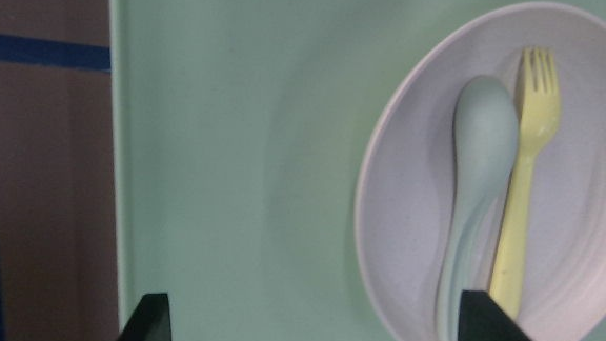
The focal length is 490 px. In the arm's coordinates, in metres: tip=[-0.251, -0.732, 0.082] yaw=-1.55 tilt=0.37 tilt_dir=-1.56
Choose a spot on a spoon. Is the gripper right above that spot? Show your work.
Spoon: pixel (485, 117)
Going straight down, the gripper lands at: (243, 235)
Error right in the image ≈ 0.121 m
Error up in the image ≈ 0.052 m
Image right, in the arm's axes = (cos(yaw), sin(yaw)) = (cos(-1.55), sin(-1.55)) = (0.021, -1.000)
Image up, in the arm's axes = (-sin(yaw), cos(yaw)) = (1.000, 0.021)
Move = error right * image right + error up * image up = 0.121 * (0.021, -1.000) + 0.052 * (1.000, 0.021) = (0.055, -0.120) m
New position = tip + move = (-0.251, -0.732) + (0.055, -0.120) = (-0.196, -0.852) m
Length of the move = sqrt(0.055^2 + (-0.120)^2) = 0.132 m
Lined up (within 0.02 m)? 0.132 >= 0.02, so no
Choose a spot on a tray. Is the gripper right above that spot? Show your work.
Tray: pixel (263, 51)
Going straight down, the gripper lands at: (243, 235)
Error right in the image ≈ 0.012 m
Error up in the image ≈ 0.085 m
Image right, in the arm's axes = (cos(yaw), sin(yaw)) = (cos(-1.55), sin(-1.55)) = (0.021, -1.000)
Image up, in the arm's axes = (-sin(yaw), cos(yaw)) = (1.000, 0.021)
Move = error right * image right + error up * image up = 0.012 * (0.021, -1.000) + 0.085 * (1.000, 0.021) = (0.085, -0.010) m
New position = tip + move = (-0.251, -0.732) + (0.085, -0.010) = (-0.166, -0.742) m
Length of the move = sqrt(0.085^2 + (-0.010)^2) = 0.086 m
Lined up (within 0.02 m)? 0.086 >= 0.02, so no
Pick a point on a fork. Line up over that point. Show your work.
Fork: pixel (537, 96)
Going straight down, the gripper lands at: (243, 235)
Error right in the image ≈ 0.155 m
Error up in the image ≈ 0.062 m
Image right, in the arm's axes = (cos(yaw), sin(yaw)) = (cos(-1.55), sin(-1.55)) = (0.021, -1.000)
Image up, in the arm's axes = (-sin(yaw), cos(yaw)) = (1.000, 0.021)
Move = error right * image right + error up * image up = 0.155 * (0.021, -1.000) + 0.062 * (1.000, 0.021) = (0.065, -0.154) m
New position = tip + move = (-0.251, -0.732) + (0.065, -0.154) = (-0.186, -0.886) m
Length of the move = sqrt(0.065^2 + (-0.154)^2) = 0.167 m
Lined up before moving (within 0.02 m)? 0.167 >= 0.02, so no
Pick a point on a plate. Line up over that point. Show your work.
Plate: pixel (406, 178)
Going straight down, the gripper lands at: (243, 235)
Error right in the image ≈ 0.085 m
Error up in the image ≈ 0.022 m
Image right, in the arm's axes = (cos(yaw), sin(yaw)) = (cos(-1.55), sin(-1.55)) = (0.021, -1.000)
Image up, in the arm's axes = (-sin(yaw), cos(yaw)) = (1.000, 0.021)
Move = error right * image right + error up * image up = 0.085 * (0.021, -1.000) + 0.022 * (1.000, 0.021) = (0.024, -0.085) m
New position = tip + move = (-0.251, -0.732) + (0.024, -0.085) = (-0.227, -0.817) m
Length of the move = sqrt(0.024^2 + (-0.085)^2) = 0.088 m
Lined up before moving (within 0.02 m)? 0.088 >= 0.02, so no
